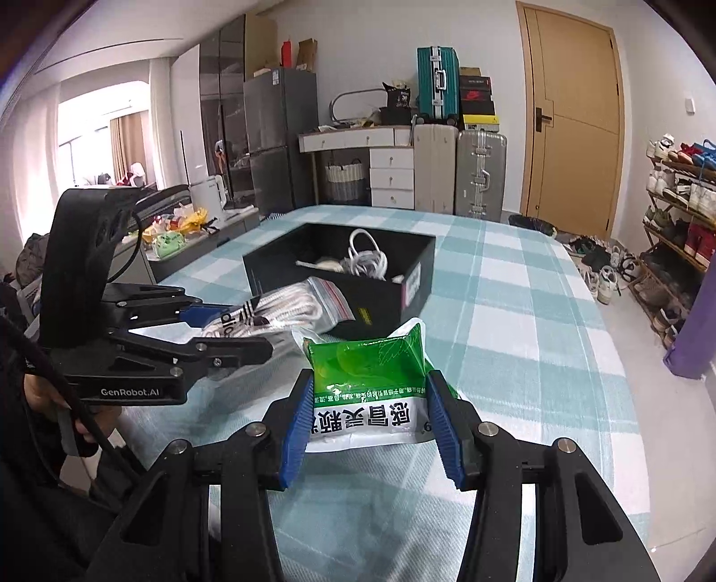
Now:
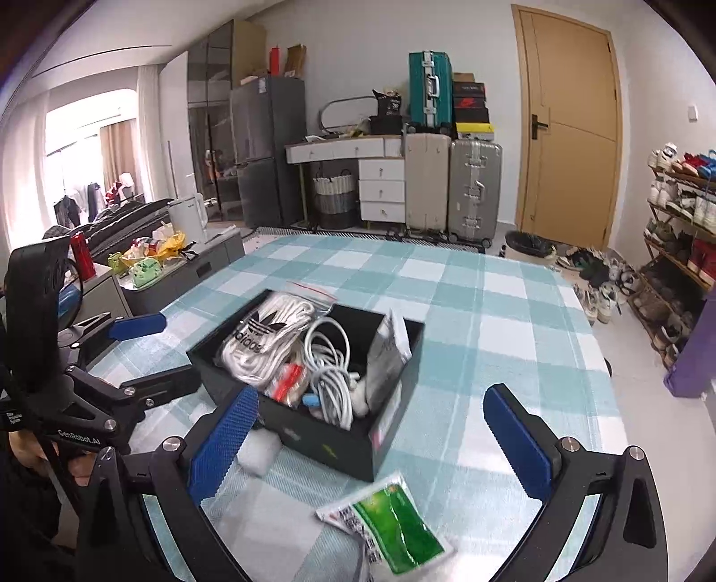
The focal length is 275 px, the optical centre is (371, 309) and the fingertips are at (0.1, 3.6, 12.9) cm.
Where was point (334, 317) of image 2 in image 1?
[368, 231]
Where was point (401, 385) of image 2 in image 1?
[420, 266]
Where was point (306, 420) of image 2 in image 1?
[351, 277]
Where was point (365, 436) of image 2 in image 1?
[397, 282]
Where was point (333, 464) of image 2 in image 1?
[366, 334]
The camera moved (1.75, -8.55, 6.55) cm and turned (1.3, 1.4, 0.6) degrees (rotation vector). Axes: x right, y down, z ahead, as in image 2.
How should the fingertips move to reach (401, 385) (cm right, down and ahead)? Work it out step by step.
Match in image 1: (420, 266)
Lens distortion: small
Corrected for the turn = (420, 266) rotated by (-1.3, -1.4, -0.6) degrees = (413, 272)
Disparity in y = 272 - 385 = -113 px
Pixels from centre = 272 - 309 = -37 px
Depth = (focal length * move down - pixels from centre * move ahead) / disparity = (275 * (-8.55) - (-37) * 6.55) / (-113) = (-2351.25 - (-242.35)) / (-113) = -2108.9 / (-113) = 18.7 cm
Right of the camera = (x - centre x) * depth / focal length = (401 - 371) * 18.7 / 275 = 2.0 cm
Down from the camera = (y - centre y) * depth / focal length = (385 - 309) * 18.7 / 275 = 5.2 cm
From the fingertips = (right, down, depth) - fingertips = (2.0, 5.2, 18.7) - (0.1, 3.6, 12.9) = (1.9, 1.6, 5.8) cm
Between the fingers? no
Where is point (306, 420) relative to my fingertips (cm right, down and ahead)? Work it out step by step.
Match in image 1: (351, 277)
Lens distortion: small
Corrected for the turn = (351, 277) rotated by (-1.3, -1.4, -0.6) degrees = (344, 283)
Disparity in y = 283 - 420 = -137 px
Pixels from centre = 283 - 309 = -26 px
Depth = (focal length * move down - pixels from centre * move ahead) / disparity = (275 * (-8.55) - (-26) * 6.55) / (-137) = (-2351.25 - (-170.3)) / (-137) = -2180.95 / (-137) = 15.9 cm
Right of the camera: about -4.1 cm
Down from the camera: about 6.9 cm
From the fingertips = (right, down, depth) - fingertips = (-4.1, 6.9, 15.9) - (0.1, 3.6, 12.9) = (-4.2, 3.3, 3.0) cm
Between the fingers? no
